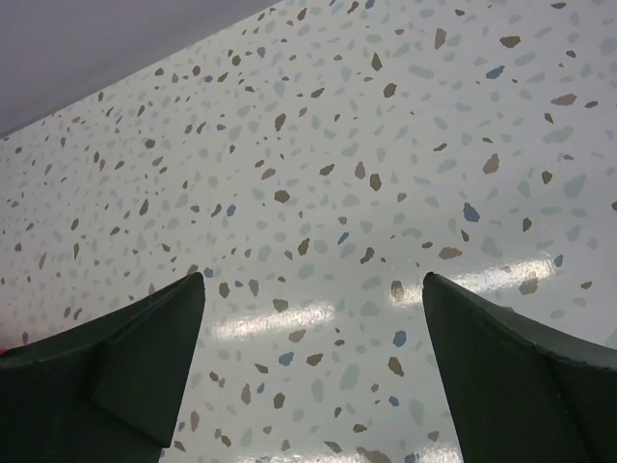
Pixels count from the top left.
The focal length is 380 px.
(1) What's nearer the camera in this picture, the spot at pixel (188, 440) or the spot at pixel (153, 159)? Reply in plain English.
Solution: The spot at pixel (188, 440), by the look of it.
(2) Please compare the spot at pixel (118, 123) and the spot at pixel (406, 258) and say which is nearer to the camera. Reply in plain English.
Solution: The closer one is the spot at pixel (406, 258).
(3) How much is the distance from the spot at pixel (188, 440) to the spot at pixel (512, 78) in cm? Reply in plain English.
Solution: My estimate is 51.6 cm.
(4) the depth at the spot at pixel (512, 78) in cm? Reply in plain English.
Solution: 38.3 cm, roughly.
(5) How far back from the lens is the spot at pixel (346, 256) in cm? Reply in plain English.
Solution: Around 40.2 cm.
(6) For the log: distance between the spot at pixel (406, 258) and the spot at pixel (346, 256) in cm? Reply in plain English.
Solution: That's roughly 6.2 cm.
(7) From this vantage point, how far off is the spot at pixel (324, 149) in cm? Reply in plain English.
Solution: That's 44.5 cm.
